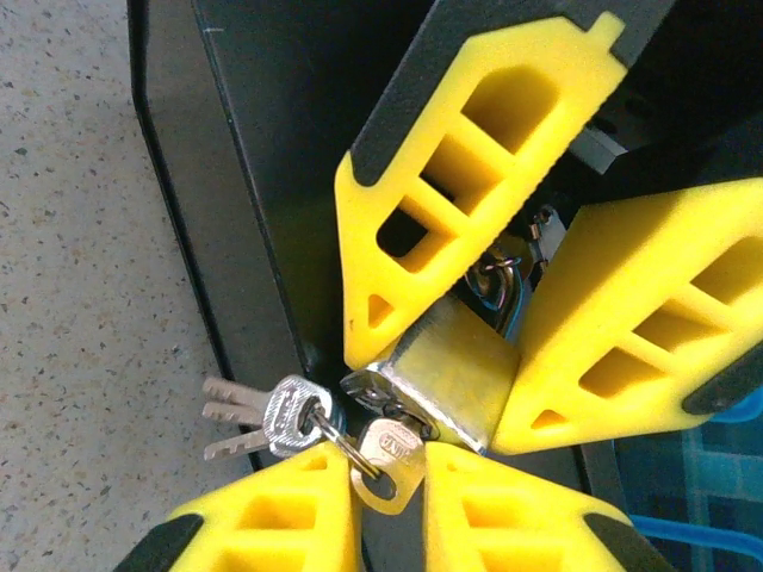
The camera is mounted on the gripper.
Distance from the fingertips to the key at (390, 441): 10 mm.
